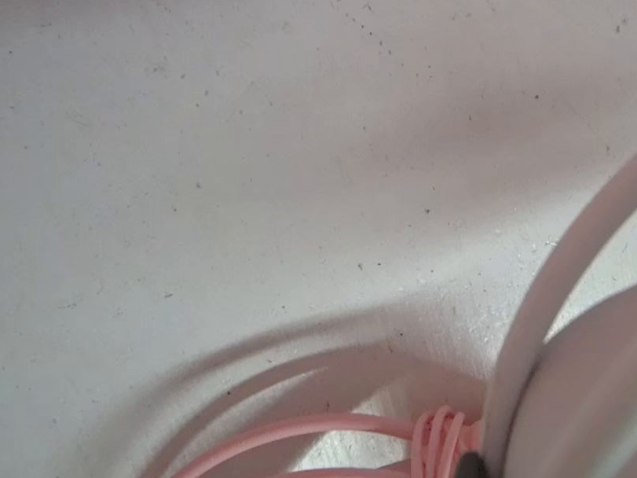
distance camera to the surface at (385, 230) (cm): 23.2
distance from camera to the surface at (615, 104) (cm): 22.5
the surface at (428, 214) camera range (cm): 23.1
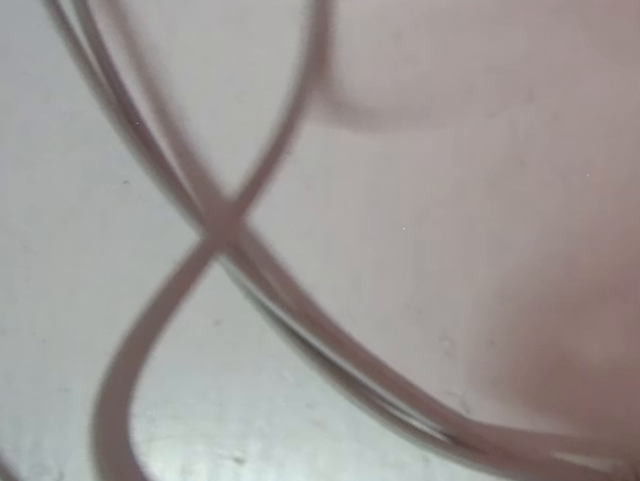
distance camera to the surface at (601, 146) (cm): 10.5
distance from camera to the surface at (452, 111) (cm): 11.5
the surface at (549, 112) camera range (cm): 10.8
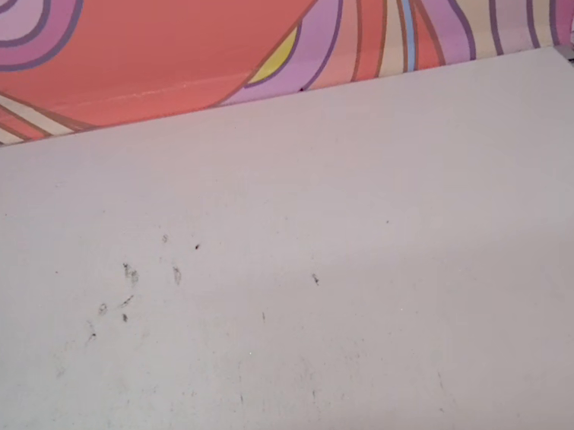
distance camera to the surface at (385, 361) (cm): 21.4
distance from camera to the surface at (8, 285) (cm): 28.3
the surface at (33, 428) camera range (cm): 21.1
